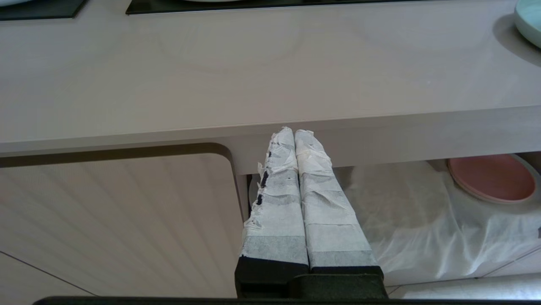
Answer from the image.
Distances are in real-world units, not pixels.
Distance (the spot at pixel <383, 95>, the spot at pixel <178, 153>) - 0.233 m
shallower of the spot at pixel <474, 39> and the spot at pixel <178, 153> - the spot at pixel <178, 153>
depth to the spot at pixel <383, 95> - 0.307 m
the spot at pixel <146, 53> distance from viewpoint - 0.368 m
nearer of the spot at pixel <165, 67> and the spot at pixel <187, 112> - the spot at pixel <187, 112>
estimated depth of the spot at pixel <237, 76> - 0.333 m
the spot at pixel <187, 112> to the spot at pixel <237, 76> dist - 0.080 m
